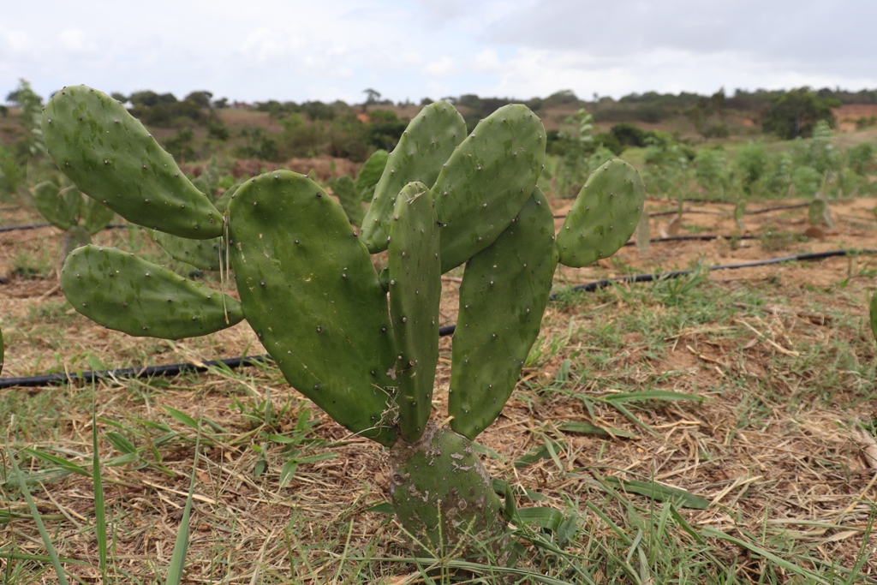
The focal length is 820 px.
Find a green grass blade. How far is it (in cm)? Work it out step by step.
Position in the image: (659, 492)
Edges: (604, 478), (708, 504)
Size in pixels = √((708 − 604)² + (504 − 478)²) = 107 px
Actual size ≈ 12.6 cm
Distance from the camera = focal length × actual size / size in pixels = 820 × 12.6 / 107 = 96.6 cm
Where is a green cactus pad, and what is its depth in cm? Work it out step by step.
Position in the image: (315, 300)
Edges: (259, 176), (380, 442)
Size in pixels = √((380 − 259)² + (442 − 176)²) = 292 px
Actual size ≈ 26.8 cm
Distance from the camera = focal length × actual size / size in pixels = 820 × 26.8 / 292 = 75.3 cm
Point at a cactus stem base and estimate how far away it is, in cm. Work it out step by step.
Position in the image: (447, 498)
Edges: (400, 438), (491, 563)
Size in pixels = √((491 − 400)² + (563 − 438)²) = 155 px
Actual size ≈ 15.3 cm
Distance from the camera = focal length × actual size / size in pixels = 820 × 15.3 / 155 = 80.9 cm
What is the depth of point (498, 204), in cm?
82.7
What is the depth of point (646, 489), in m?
0.96
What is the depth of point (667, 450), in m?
1.06
